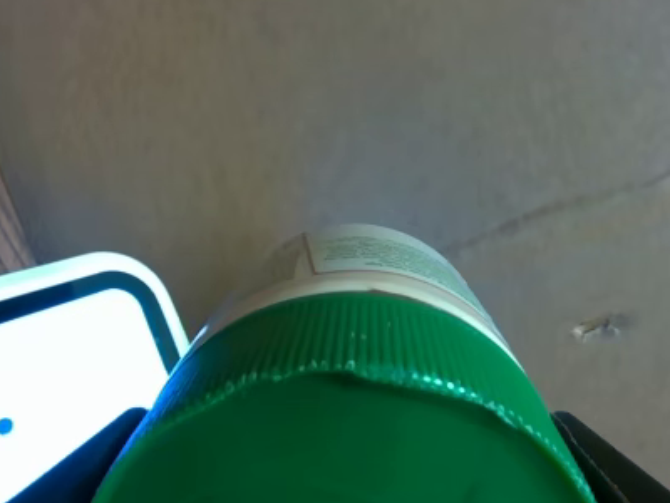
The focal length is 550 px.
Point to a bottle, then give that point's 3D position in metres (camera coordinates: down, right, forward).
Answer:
(367, 304), at (0.008, 0.005, 0.082)

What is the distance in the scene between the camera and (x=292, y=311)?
82mm

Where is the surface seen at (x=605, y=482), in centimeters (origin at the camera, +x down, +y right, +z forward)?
(2.9, 3.4, 6.7)

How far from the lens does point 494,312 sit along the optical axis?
8.10 inches

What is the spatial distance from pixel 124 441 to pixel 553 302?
163 mm

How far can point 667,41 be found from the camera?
172 mm

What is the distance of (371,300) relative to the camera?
84 mm

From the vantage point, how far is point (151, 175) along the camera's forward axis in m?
0.25

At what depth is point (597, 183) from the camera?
18.6 centimetres

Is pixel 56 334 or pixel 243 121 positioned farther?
pixel 243 121

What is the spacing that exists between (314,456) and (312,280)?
0.03 meters

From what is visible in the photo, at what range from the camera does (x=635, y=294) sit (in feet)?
0.61

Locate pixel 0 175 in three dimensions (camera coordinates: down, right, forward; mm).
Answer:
(-36, -156, 260)

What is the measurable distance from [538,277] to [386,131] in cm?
8.0

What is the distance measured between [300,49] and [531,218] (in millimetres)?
113

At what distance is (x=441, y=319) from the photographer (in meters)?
0.08

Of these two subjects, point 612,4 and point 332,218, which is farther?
point 332,218

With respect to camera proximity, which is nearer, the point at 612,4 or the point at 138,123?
the point at 612,4
